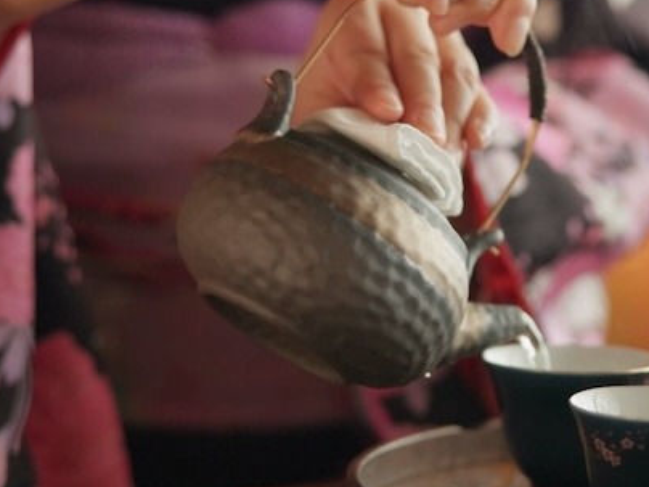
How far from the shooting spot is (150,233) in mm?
1383

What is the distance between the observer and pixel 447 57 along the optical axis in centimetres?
105

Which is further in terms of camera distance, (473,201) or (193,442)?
(193,442)

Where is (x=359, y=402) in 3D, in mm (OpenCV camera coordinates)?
(29, 130, 1408)

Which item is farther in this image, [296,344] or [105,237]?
[105,237]

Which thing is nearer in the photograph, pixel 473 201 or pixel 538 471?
pixel 538 471

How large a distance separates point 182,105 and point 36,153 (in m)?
0.14

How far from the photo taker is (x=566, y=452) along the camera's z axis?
904 mm

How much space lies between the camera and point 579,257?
145 cm

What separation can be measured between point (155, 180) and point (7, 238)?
0.16m

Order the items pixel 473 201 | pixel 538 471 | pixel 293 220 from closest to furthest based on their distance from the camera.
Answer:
1. pixel 293 220
2. pixel 538 471
3. pixel 473 201

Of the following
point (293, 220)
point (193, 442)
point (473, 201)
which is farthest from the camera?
point (193, 442)

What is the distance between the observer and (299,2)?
1462mm

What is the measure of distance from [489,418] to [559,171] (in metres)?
0.21

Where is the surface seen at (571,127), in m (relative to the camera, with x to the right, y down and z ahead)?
(0.22, -0.10, 1.51)

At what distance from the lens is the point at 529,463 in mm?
921

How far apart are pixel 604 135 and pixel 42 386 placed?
1.79 ft

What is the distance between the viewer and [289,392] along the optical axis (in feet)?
4.63

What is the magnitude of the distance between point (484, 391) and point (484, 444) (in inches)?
13.1

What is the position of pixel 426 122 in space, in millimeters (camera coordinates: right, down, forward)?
(59, -69, 979)

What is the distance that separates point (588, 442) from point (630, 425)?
3cm

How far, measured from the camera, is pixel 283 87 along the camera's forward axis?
0.84 meters

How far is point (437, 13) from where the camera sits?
2.92 feet
